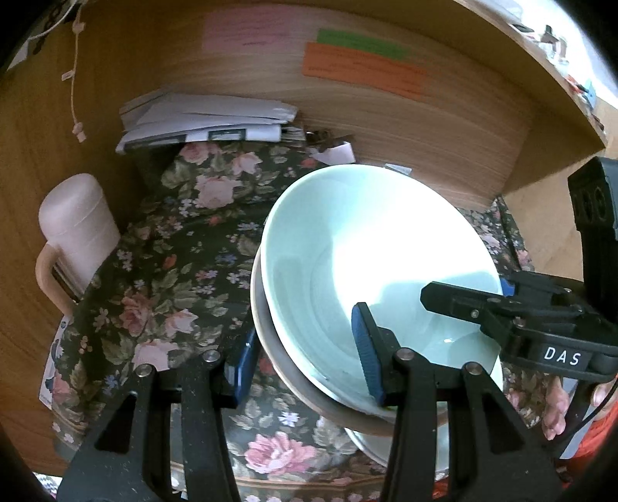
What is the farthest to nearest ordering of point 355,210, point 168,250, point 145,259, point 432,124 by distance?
point 432,124
point 168,250
point 145,259
point 355,210

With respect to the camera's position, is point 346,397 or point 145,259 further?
point 145,259

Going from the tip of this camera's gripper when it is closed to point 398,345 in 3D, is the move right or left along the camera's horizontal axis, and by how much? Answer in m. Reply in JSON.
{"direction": "right", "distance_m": 0.035}

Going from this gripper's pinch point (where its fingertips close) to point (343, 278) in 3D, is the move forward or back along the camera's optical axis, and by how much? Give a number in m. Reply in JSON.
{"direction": "forward", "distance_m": 0.020}

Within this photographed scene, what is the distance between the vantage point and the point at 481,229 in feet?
1.455

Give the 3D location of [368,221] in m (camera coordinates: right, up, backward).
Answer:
(0.042, 0.020, -0.161)

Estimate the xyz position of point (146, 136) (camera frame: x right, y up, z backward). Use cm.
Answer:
(-19.0, 13.3, -20.7)

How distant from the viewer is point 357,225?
0.161 metres

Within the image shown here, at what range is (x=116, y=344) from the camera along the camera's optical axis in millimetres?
178

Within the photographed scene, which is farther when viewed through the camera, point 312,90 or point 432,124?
point 432,124

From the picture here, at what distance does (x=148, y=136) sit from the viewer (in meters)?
0.207

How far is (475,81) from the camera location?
0.926 ft

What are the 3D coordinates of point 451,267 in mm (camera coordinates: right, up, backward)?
(102, -13, -147)

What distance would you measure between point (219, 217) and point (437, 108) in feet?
1.410

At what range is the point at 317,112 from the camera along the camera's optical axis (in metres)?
0.363

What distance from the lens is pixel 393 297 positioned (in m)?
0.151

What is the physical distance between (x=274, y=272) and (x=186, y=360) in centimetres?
15.3

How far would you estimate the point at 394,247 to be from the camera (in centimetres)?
16.4

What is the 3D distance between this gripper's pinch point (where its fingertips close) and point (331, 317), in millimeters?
15

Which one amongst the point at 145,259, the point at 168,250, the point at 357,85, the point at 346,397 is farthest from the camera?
the point at 357,85

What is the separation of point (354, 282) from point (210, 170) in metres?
0.226

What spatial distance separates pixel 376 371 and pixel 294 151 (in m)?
0.281

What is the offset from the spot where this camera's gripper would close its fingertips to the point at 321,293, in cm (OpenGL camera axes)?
(0.8, 0.8, -1.0)

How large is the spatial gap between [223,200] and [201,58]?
0.267 meters

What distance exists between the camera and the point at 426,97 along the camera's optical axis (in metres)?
0.328

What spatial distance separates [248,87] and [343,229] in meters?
0.332

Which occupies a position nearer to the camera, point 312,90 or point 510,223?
point 312,90
